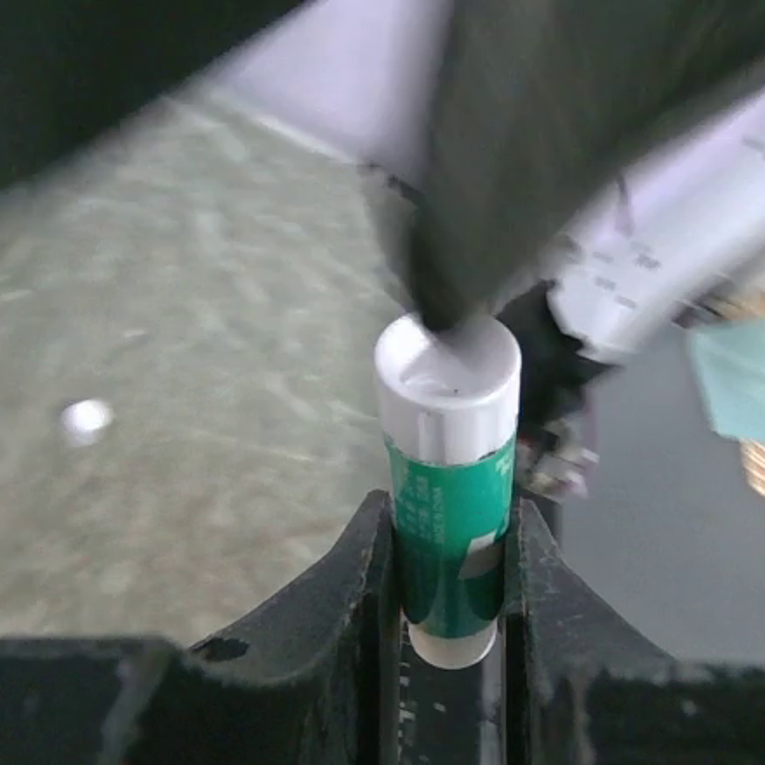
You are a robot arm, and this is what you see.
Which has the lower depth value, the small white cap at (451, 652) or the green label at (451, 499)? The green label.
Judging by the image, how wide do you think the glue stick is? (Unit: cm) 1.7cm.
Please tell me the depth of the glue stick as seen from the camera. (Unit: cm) 9.6cm.
